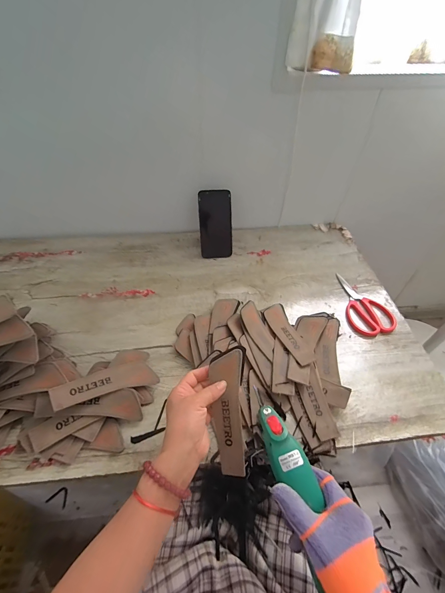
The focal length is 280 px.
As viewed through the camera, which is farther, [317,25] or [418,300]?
[418,300]

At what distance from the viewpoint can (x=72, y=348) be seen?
57.2 centimetres

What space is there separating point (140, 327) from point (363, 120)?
0.705 metres

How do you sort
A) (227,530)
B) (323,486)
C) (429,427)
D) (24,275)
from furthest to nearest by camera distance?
(24,275) > (429,427) > (227,530) > (323,486)

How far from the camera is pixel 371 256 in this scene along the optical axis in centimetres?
112.2

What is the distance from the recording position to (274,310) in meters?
0.629

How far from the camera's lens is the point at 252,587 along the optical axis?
1.149 feet

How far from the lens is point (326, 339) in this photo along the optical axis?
582 millimetres

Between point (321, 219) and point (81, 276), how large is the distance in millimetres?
699

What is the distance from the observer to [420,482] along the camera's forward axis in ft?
2.546

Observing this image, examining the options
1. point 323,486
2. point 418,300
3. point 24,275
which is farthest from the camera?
point 418,300

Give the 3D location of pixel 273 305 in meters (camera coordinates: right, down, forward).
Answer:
(0.117, 0.020, 0.642)

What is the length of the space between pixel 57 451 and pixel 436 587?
1.012 metres

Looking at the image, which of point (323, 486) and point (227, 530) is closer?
point (323, 486)

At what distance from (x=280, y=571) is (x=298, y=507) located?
0.177 metres

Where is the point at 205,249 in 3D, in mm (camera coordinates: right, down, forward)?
(-45, -125, 759)

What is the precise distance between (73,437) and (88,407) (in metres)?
0.047

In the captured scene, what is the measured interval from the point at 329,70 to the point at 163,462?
2.487 feet

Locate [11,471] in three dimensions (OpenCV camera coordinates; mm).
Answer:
(-318, 263, 425)

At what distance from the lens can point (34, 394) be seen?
453mm

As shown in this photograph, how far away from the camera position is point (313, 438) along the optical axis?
46.1 centimetres

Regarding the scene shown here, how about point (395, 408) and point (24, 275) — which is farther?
point (24, 275)

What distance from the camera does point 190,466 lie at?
0.331 m
